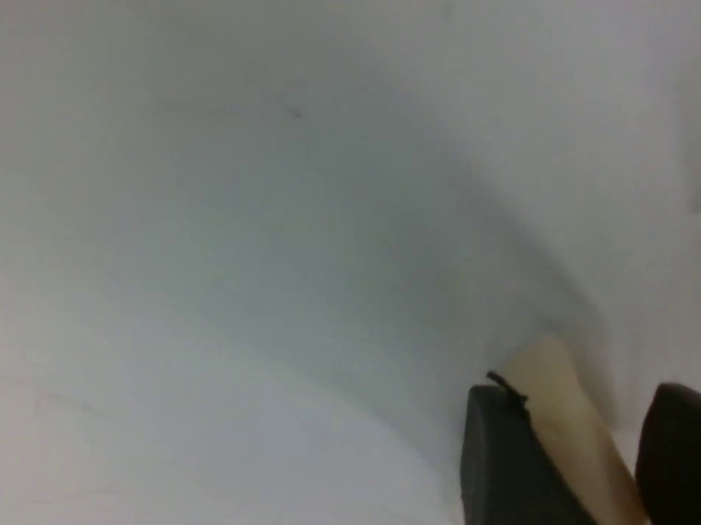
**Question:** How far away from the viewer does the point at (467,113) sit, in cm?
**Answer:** That's 12.0 cm.

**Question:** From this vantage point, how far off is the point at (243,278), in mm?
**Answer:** That's 122 mm.

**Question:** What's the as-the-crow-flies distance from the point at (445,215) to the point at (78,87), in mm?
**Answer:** Straight line: 70 mm.

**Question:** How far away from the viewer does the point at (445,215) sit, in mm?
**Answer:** Roughly 123 mm.

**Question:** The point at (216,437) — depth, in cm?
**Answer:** 12.6 cm or so.

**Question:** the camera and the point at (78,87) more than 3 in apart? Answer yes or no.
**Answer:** yes

